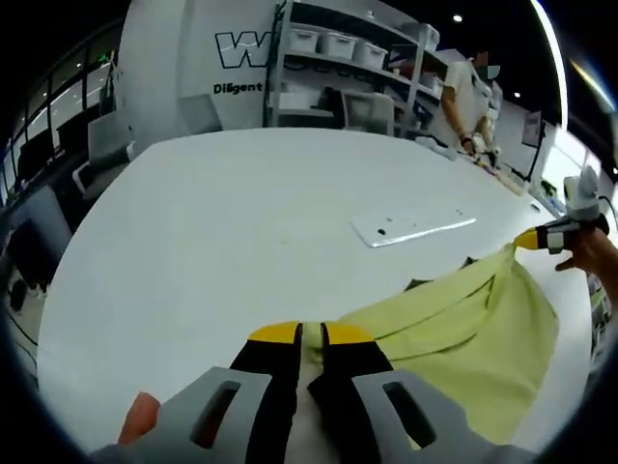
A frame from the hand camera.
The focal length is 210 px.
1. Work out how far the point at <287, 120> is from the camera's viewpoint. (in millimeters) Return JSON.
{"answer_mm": 1973}
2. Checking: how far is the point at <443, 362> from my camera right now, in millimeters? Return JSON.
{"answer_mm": 113}
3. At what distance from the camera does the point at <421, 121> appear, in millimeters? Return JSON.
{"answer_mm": 2643}
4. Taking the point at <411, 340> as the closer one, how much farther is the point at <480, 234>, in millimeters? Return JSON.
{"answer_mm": 152}
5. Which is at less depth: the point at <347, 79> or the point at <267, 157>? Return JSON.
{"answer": "point at <267, 157>"}
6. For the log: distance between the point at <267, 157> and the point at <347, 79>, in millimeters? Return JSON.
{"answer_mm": 2385}
